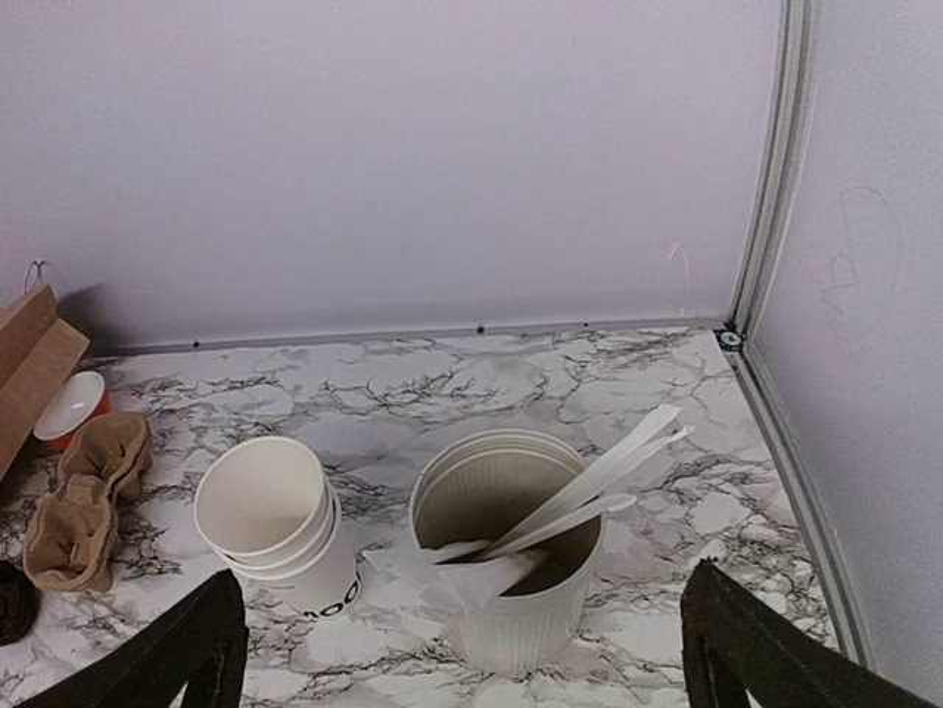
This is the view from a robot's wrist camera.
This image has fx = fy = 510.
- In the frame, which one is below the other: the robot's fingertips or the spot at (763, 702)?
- The spot at (763, 702).
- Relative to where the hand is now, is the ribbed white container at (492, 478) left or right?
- Right.
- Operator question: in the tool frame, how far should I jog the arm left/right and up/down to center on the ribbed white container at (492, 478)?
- Right 0.8 in and down 4.8 in.
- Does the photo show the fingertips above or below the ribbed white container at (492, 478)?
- Below.
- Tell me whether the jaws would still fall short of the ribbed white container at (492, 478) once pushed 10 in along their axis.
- Nope.
